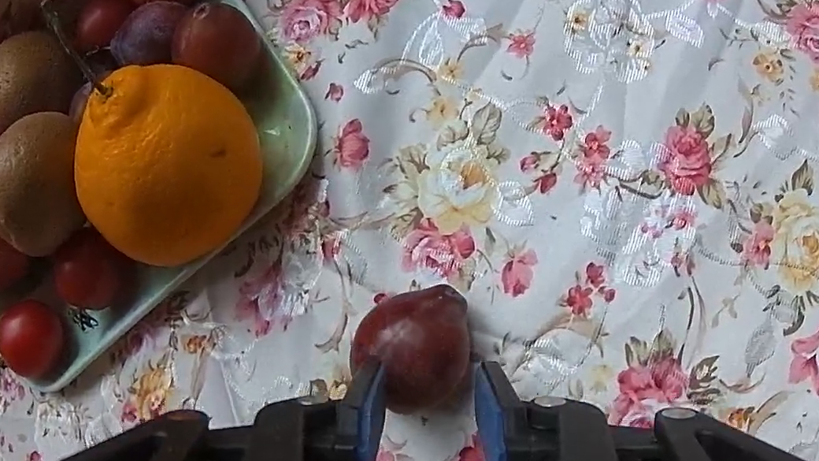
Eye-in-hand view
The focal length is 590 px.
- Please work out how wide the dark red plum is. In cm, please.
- approximately 3.1 cm
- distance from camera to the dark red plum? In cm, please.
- approximately 14.3 cm
